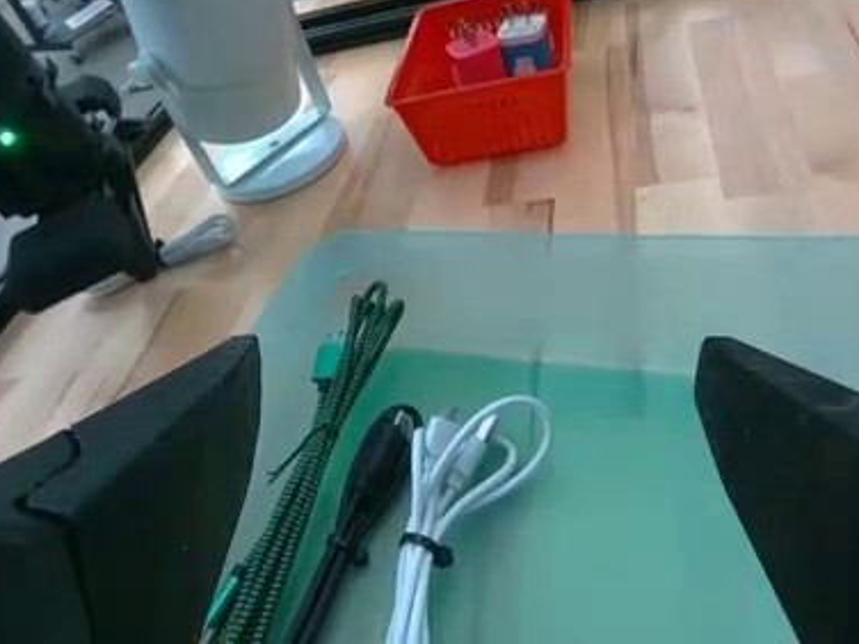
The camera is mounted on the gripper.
What planar nudge makes the fingers point straight at the green stick (inches)?
left: 1.8, down: 4.4

How far off are the gripper fingertips from the white lamp (inches)? Just the number.
14.8

How far does the hand have to reach forward to get level with the green stick (inches)? Just the number.
6.9

